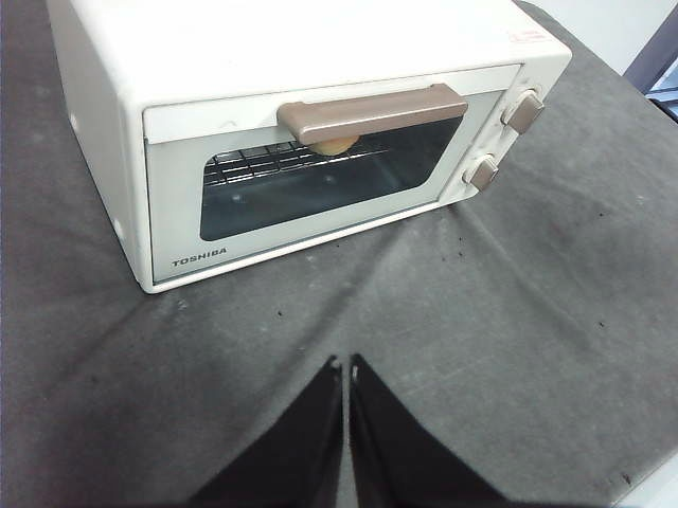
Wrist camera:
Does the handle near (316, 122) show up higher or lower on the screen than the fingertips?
higher
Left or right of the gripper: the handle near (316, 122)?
left
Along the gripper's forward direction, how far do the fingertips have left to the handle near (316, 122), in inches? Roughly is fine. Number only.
7
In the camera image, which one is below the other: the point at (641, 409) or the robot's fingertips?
the point at (641, 409)
